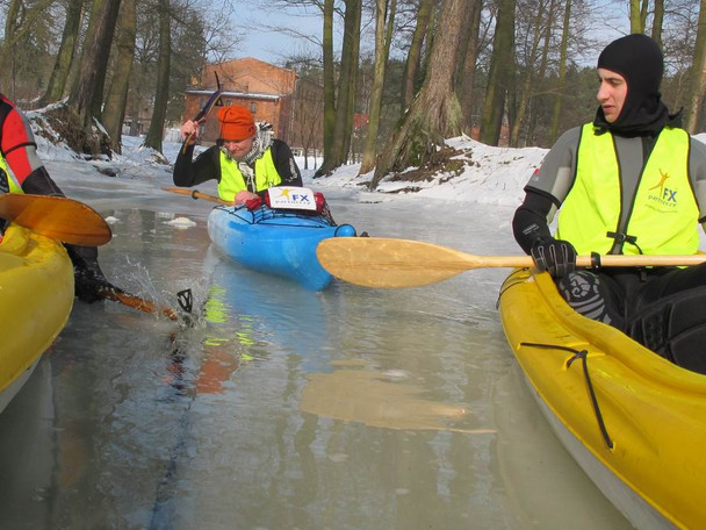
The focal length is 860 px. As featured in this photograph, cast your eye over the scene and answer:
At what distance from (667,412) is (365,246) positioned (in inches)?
99.4

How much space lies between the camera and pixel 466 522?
7.92 ft

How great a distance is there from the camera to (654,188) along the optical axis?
3.72 meters

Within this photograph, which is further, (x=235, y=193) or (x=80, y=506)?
(x=235, y=193)

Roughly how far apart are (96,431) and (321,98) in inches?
1304

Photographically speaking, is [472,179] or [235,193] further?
[472,179]

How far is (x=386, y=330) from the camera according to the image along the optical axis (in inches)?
187

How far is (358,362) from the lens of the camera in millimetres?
4020

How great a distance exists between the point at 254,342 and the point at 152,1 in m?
20.7

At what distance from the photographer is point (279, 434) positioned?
2.95 m

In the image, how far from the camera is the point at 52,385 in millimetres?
3249

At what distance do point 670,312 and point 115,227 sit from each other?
245 inches

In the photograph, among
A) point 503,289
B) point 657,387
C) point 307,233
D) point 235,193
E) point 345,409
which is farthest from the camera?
point 235,193

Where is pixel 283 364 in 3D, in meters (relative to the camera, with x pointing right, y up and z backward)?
(-0.31, -0.44, -3.86)

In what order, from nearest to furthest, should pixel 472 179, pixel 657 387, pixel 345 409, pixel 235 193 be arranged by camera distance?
pixel 657 387, pixel 345 409, pixel 235 193, pixel 472 179

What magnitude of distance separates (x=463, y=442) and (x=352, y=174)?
16.1 m

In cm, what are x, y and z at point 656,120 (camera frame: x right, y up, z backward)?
(129, 62, -369)

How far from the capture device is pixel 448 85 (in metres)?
14.0

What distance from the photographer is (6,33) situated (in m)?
24.0

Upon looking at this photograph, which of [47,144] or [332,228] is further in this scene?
[47,144]

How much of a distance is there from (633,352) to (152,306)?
9.24ft

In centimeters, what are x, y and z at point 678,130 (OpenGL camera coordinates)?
(141, 58, -376)

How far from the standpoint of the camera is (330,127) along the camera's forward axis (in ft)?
70.1
